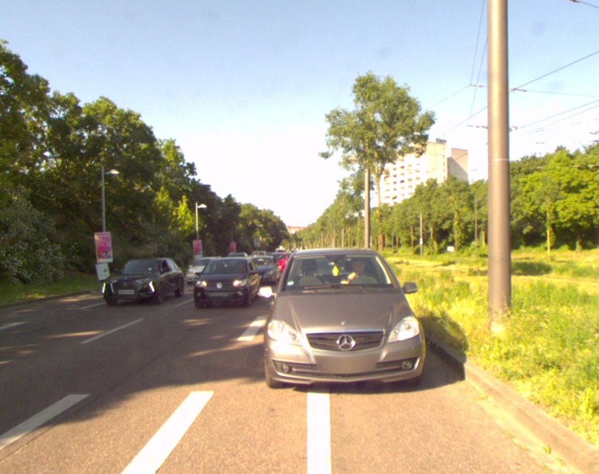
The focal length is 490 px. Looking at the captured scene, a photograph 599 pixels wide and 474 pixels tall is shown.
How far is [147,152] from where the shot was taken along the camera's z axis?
101 feet

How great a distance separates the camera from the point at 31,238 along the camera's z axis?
2467 cm

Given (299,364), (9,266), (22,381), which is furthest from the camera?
(9,266)

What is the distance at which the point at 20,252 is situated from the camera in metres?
22.7

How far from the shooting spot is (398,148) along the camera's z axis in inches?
820

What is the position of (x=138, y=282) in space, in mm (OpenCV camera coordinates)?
(-5089, 1445, 15199)

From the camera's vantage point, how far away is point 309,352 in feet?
16.7

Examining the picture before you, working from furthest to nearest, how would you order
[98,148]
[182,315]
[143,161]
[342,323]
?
[143,161] → [98,148] → [182,315] → [342,323]

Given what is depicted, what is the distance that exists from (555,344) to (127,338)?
24.9 feet

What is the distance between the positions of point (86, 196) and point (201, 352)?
26777 millimetres

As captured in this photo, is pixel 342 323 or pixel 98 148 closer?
pixel 342 323

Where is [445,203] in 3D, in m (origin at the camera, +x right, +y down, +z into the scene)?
(15.54, -3.56, 52.85)

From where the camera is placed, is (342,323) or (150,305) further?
(150,305)

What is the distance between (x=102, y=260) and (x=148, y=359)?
19.7 meters

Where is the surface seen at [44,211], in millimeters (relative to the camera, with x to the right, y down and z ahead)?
(-14729, -1452, 27905)

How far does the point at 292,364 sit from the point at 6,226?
2370 centimetres

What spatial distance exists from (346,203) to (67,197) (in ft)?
65.5

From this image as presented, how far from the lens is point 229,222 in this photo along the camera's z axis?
2442 inches

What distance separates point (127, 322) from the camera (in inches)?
478

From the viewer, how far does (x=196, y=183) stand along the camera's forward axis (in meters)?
58.3

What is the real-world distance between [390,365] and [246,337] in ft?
16.7

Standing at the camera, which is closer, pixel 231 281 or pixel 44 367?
pixel 44 367

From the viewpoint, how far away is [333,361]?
5.04 m
